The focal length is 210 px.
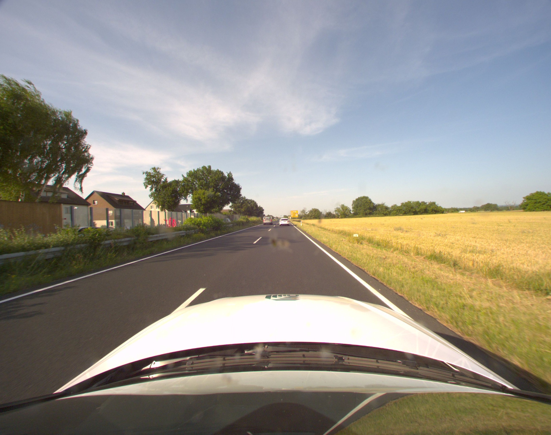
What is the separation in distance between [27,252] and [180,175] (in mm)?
70161

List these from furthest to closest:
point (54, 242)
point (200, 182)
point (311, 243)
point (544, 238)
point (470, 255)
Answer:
1. point (200, 182)
2. point (544, 238)
3. point (311, 243)
4. point (470, 255)
5. point (54, 242)

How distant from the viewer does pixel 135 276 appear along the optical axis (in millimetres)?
5546

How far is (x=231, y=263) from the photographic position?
693cm

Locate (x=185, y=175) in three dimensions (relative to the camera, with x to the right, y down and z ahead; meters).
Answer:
(-31.57, -13.69, 69.41)

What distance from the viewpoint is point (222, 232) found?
2024 centimetres

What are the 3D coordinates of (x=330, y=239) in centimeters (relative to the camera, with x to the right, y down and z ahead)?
(346, 156, 1407)

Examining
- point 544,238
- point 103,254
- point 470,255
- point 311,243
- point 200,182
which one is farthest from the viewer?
point 200,182

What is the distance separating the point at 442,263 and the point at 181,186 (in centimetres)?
4636

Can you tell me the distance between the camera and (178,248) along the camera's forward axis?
1067 cm

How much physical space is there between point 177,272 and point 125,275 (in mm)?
1372

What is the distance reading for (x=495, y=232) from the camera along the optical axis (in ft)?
58.7

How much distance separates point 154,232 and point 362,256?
10.4 meters

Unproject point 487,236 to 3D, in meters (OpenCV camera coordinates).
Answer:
(14.99, 1.42, 14.82)

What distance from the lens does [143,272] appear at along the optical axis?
6.02m

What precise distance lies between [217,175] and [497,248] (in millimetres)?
67483

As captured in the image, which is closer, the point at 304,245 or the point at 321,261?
the point at 321,261

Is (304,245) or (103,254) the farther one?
(304,245)

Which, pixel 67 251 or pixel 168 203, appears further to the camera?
pixel 168 203

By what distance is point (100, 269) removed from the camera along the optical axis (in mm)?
6381

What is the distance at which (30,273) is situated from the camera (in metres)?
5.36

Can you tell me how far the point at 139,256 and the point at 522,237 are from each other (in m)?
22.4

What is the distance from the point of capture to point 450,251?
9.50 meters
